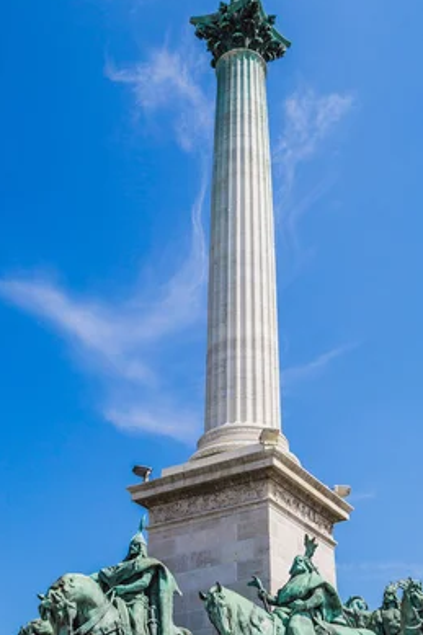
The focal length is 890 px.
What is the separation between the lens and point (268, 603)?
666 inches

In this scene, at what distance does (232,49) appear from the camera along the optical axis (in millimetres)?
30905

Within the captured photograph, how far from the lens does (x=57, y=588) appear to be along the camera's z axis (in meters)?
15.8

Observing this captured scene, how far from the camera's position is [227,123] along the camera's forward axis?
2891 cm

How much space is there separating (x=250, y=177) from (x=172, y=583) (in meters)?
14.1

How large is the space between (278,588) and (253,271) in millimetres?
9893

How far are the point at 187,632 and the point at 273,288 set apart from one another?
448 inches

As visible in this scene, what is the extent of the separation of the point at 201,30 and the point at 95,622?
2234 cm

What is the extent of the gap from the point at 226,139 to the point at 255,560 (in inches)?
556

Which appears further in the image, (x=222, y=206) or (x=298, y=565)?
(x=222, y=206)

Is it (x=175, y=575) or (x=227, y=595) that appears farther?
(x=175, y=575)

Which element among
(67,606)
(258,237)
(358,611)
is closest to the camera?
(67,606)

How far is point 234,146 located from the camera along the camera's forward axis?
2829cm

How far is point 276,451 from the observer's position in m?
20.6

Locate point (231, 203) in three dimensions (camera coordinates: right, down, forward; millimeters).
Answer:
(604, -3478, 27334)

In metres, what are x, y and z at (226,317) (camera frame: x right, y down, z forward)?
(0.42, 0.00, 25.42)

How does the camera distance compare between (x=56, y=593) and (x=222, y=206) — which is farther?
(x=222, y=206)

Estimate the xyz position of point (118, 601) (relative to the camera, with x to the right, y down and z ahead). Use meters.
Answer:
(-1.74, 5.31, 16.65)

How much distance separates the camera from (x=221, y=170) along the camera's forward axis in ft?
92.6

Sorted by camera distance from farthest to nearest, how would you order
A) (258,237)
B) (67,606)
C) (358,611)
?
1. (258,237)
2. (358,611)
3. (67,606)

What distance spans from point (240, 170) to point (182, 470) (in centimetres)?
1033

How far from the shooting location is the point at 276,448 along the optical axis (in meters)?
21.0

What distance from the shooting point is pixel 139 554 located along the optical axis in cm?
1814
